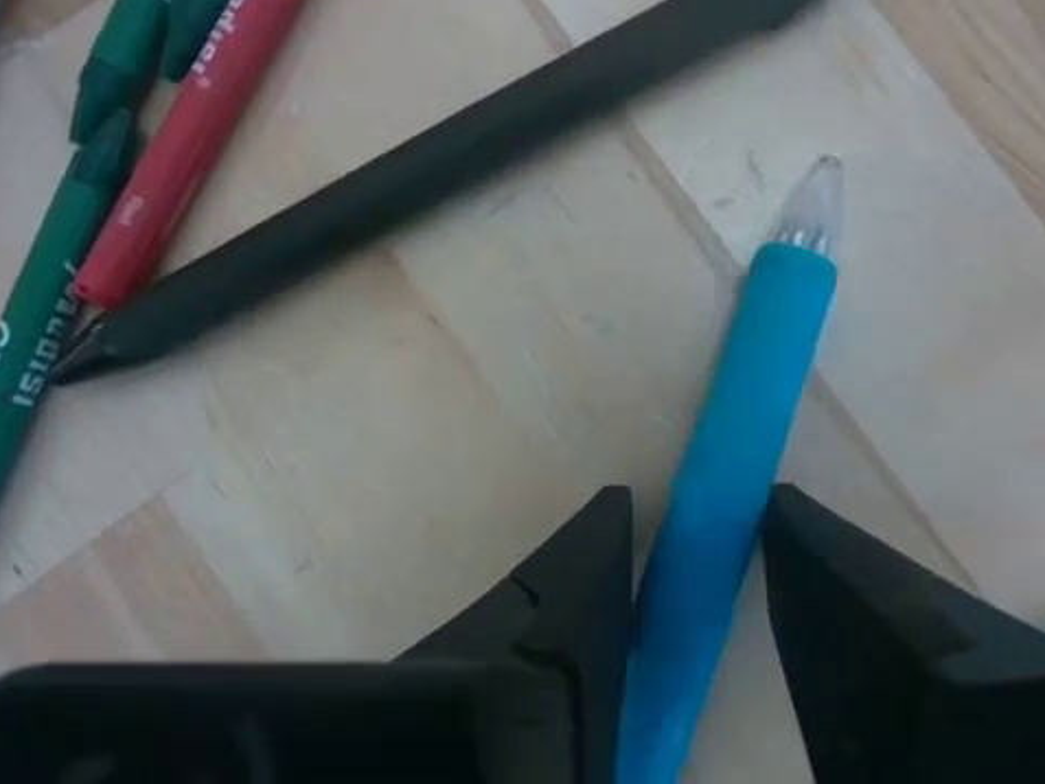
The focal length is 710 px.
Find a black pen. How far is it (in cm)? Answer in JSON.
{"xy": [432, 180], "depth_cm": 9.8}
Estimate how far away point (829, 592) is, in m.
0.08
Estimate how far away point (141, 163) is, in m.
0.10
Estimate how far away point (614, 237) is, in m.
0.10
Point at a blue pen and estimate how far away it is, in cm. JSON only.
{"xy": [726, 465], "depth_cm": 9.3}
